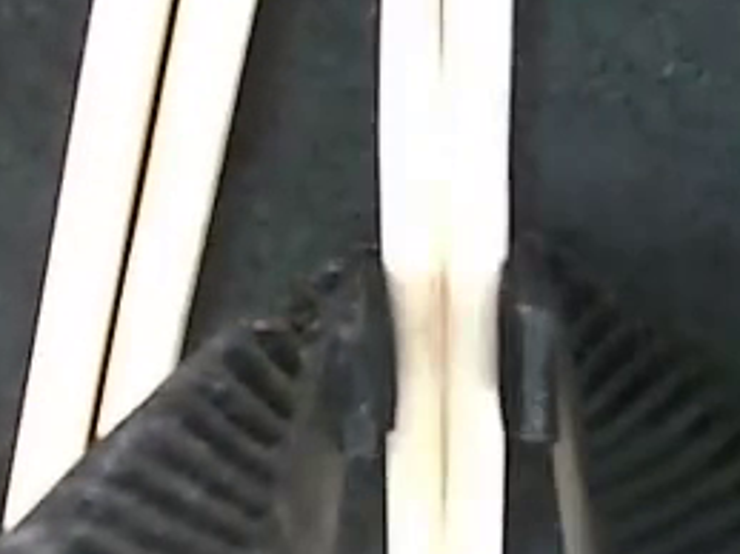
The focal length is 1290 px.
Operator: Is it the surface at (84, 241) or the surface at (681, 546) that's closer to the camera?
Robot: surface at (681, 546)
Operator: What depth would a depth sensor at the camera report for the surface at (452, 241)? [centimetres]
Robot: 12.0
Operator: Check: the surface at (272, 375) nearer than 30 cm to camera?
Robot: yes
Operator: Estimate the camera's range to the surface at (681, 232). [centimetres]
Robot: 12.1
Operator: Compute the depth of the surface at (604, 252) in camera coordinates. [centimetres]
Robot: 12.2
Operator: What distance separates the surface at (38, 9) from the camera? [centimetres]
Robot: 11.1
